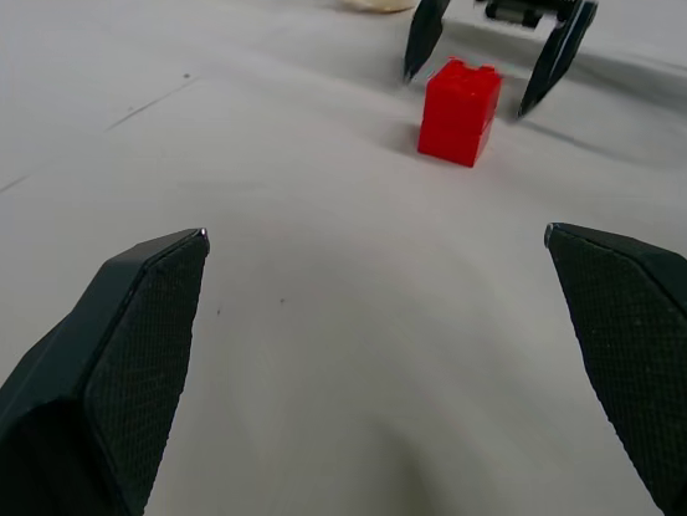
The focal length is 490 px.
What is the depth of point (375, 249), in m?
0.202
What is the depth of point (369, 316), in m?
0.173
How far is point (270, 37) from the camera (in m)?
0.386
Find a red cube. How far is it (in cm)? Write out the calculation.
Location: (461, 102)
Edge pixels: (446, 159), (469, 66)
Size in the image = √((469 − 446)² + (159 − 66)²) = 96 px
Actual size ≈ 4.8 cm
Distance from the camera = focal length × actual size ÷ size in the image = 490 × 4.8 ÷ 96 = 24.5 cm
